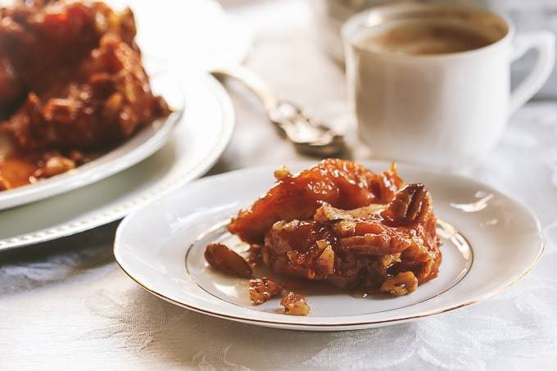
[INFO] farther target (the silver spoon located at (289, 116), the chopped pecan piece located at (409, 205)): The silver spoon.
[INFO] the cup handle located at (538, 69) major axis length: 43 mm.
[INFO] the caramelized bread chunk located at (314, 195) max extent: 70 mm.
[INFO] closest between the caramelized bread chunk located at (314, 195) and the cup handle located at (538, 69): The caramelized bread chunk.
